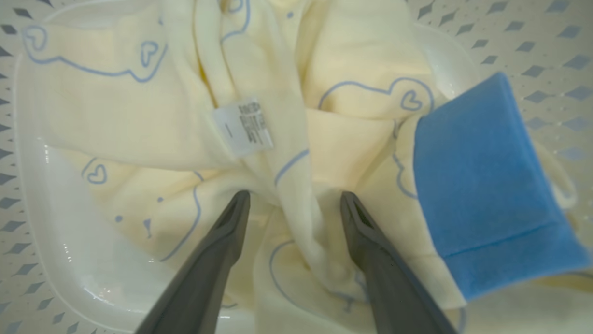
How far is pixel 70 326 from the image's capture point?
0.132 meters

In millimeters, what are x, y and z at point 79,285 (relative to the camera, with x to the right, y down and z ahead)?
(-139, 76, 145)

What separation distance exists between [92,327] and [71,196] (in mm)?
80

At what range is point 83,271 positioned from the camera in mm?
145

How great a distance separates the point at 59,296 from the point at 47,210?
56mm

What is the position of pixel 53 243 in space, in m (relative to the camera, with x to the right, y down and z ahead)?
(-0.150, 0.048, 0.139)

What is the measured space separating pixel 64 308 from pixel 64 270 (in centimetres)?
2.2

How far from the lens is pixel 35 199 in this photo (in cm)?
13.1

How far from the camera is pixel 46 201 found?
0.132m

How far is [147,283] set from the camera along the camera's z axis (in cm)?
14.6

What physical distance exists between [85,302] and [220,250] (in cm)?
14.1

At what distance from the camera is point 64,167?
0.127 metres

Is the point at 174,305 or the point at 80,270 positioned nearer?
the point at 174,305

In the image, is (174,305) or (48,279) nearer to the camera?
(174,305)

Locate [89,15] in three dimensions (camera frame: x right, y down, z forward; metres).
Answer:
(-0.094, -0.069, 0.100)

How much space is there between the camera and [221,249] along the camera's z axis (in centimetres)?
7.6

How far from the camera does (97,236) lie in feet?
0.457

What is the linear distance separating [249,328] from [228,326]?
0.043 ft

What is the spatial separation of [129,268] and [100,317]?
0.034 metres

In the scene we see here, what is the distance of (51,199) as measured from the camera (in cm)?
13.2
